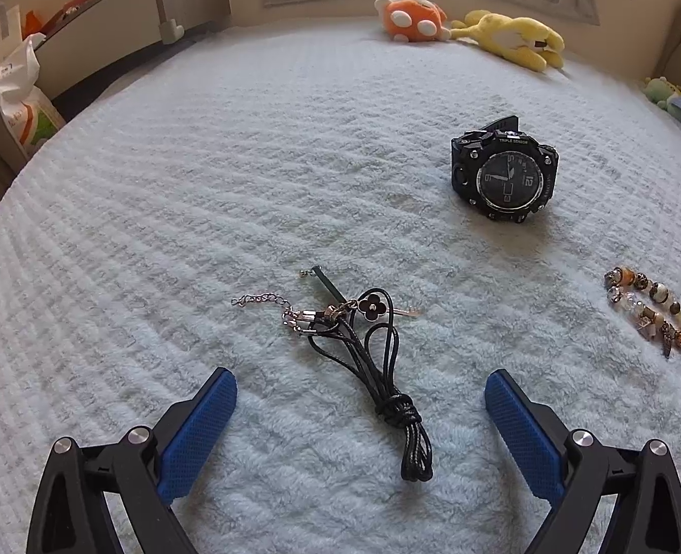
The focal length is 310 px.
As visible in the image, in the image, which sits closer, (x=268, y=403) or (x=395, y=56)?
(x=268, y=403)

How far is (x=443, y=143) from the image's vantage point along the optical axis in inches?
8.05

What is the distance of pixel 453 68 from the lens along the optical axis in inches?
13.04

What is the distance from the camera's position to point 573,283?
128 millimetres

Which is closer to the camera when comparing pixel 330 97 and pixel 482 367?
pixel 482 367

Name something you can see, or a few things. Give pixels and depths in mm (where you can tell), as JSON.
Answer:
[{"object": "beaded bracelet", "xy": [651, 312]}, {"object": "black cord necklace", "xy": [384, 370]}, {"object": "pale fluffy blanket", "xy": [208, 188], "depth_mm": 185}, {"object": "black watch", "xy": [505, 172], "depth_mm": 144}]

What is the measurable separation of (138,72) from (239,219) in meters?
0.690

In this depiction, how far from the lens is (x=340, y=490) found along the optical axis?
8.7cm

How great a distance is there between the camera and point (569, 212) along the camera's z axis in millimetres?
161

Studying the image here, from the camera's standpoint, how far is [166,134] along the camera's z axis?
0.248m

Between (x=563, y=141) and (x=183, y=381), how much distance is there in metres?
0.344

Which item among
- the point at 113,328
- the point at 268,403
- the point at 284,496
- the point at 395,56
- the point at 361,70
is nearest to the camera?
the point at 284,496

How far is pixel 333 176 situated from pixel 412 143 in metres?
0.068

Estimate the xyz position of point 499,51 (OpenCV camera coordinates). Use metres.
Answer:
(0.285, -0.424, 0.409)

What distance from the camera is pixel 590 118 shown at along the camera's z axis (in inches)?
10.83

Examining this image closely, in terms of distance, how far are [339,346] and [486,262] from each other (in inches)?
3.19

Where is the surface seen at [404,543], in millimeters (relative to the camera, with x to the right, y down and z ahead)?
(19, 87, 73)

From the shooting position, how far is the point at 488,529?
71 millimetres
